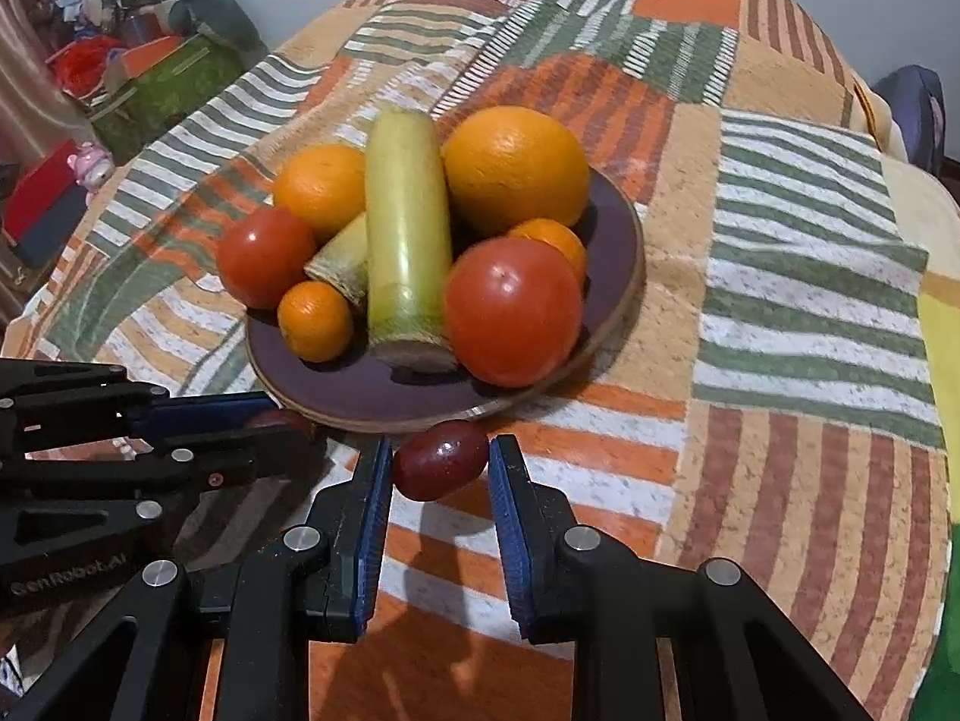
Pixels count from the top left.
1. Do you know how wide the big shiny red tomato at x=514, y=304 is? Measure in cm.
From the image, the width of the big shiny red tomato at x=514, y=304 is estimated at 4.2 centimetres.
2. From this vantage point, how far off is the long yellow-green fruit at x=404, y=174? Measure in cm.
The long yellow-green fruit at x=404, y=174 lies at roughly 17.8 centimetres from the camera.
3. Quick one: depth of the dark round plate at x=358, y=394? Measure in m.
From the lens, the dark round plate at x=358, y=394 is about 0.184 metres away.
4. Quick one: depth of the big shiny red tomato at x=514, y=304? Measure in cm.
In this image, the depth of the big shiny red tomato at x=514, y=304 is roughly 13.1 centimetres.
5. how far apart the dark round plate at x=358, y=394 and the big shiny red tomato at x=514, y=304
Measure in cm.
The Euclidean distance from the dark round plate at x=358, y=394 to the big shiny red tomato at x=514, y=304 measures 8.1 centimetres.
